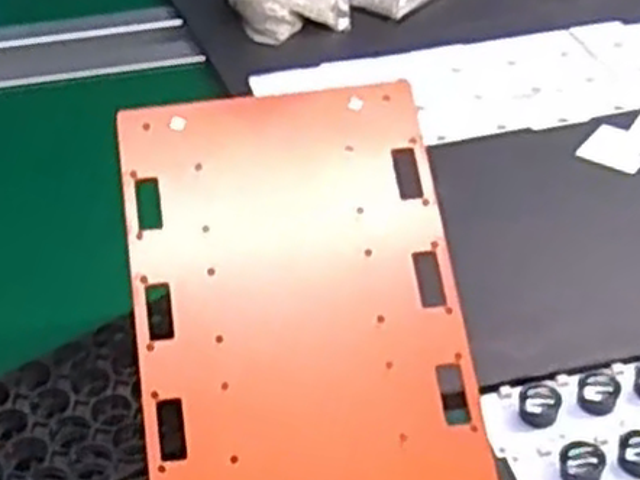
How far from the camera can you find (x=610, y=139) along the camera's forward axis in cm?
72.5

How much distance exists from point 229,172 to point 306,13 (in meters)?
0.426

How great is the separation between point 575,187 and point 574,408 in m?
0.205

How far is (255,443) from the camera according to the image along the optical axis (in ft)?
1.477

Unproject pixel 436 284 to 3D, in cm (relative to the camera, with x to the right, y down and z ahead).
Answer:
(5.8, 2.2, 48.5)

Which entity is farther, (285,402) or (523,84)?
(523,84)

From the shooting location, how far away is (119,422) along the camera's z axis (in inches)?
18.73

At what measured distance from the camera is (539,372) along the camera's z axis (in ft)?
1.868

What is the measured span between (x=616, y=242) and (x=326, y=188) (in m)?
0.251

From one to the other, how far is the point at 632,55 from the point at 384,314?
17.65 inches

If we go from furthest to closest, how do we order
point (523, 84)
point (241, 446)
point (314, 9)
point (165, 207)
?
point (314, 9) → point (523, 84) → point (165, 207) → point (241, 446)

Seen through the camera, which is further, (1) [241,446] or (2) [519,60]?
(2) [519,60]

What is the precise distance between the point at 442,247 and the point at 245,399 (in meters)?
0.127

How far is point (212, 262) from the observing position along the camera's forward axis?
48.6cm

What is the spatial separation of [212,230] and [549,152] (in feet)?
1.047

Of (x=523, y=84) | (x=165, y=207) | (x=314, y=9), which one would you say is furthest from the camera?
(x=314, y=9)

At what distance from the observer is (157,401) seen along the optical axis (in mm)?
454

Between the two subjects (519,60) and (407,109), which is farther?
(519,60)

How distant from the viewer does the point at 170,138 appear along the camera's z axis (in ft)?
1.688

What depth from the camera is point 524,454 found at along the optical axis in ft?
1.691

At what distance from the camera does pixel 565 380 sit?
21.60 inches

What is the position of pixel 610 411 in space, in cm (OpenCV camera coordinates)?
(15.8, 9.4, 53.5)

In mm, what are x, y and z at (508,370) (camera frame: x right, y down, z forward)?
(110, 77, 571)
